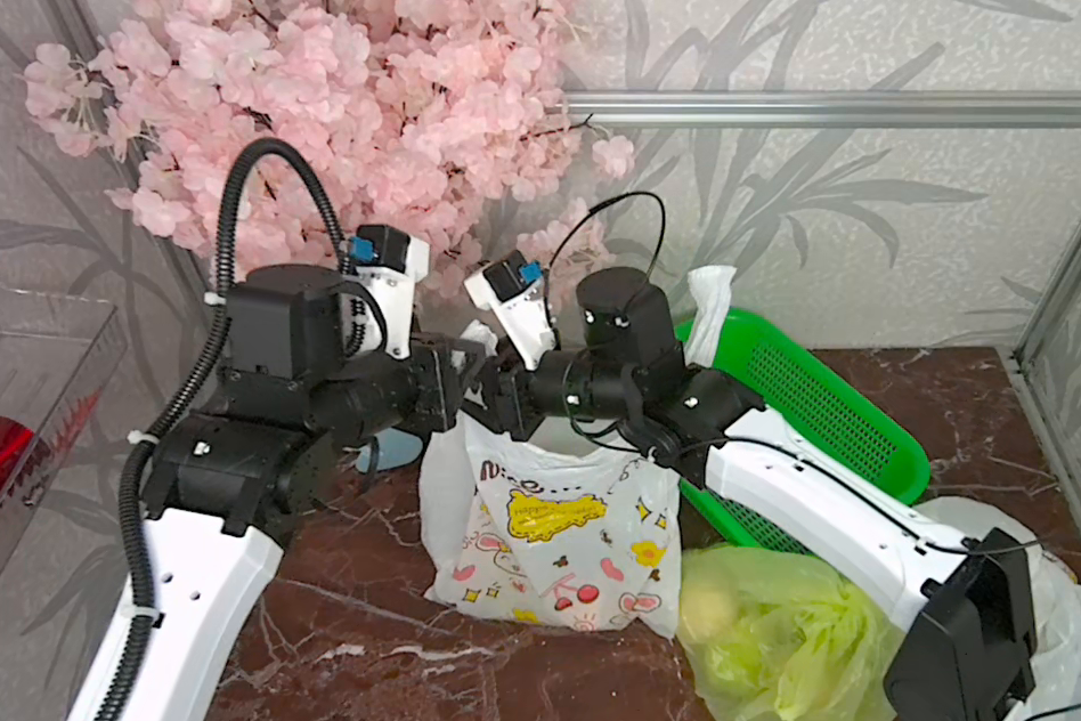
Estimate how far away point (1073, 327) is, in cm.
118.2
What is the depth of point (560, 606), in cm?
89.0
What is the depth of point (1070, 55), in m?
0.94
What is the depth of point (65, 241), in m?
0.91
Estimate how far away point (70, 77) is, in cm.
70.8
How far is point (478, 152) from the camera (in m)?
0.76
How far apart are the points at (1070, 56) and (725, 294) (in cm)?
54.2
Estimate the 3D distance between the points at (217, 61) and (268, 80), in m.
0.04
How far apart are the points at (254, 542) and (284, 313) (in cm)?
13.0
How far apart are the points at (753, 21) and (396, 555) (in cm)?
73.4
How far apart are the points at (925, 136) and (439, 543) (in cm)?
75.5
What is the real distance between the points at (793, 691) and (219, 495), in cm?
52.4
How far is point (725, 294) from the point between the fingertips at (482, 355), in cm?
22.7
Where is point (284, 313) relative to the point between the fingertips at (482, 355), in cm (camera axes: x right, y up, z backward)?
-8.5, 0.6, 21.5
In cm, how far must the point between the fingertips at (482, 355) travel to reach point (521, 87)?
24.6
